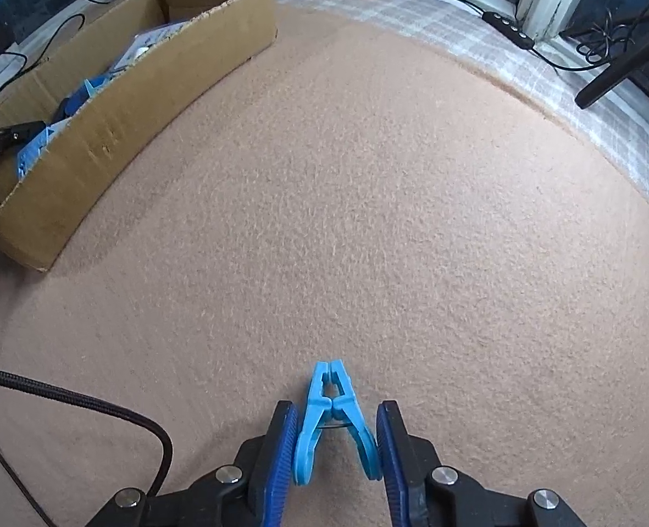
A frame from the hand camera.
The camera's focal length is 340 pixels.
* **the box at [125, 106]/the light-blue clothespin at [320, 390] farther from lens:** the box
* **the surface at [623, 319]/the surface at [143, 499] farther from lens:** the surface at [623, 319]
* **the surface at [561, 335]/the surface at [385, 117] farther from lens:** the surface at [385, 117]
